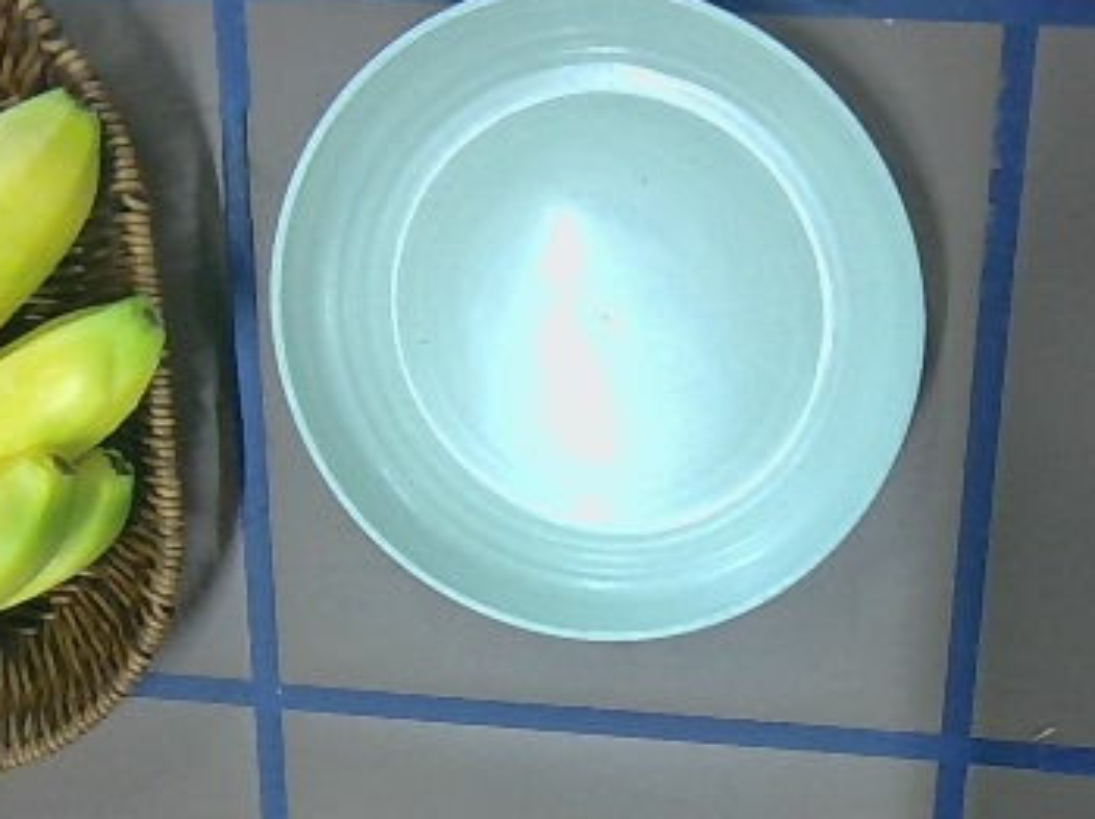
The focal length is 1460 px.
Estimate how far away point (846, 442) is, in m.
0.44
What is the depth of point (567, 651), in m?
0.49
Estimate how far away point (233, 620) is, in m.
0.50
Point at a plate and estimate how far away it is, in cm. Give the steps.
Location: (599, 276)
Edges: (287, 206), (910, 413)
Size in the image = √((910 − 287)² + (413 − 206)²) = 656 px
Physical size ≈ 19.5 cm
Depth = focal length × physical size / size in the image = 1460 × 19.5 / 656 = 43.4 cm
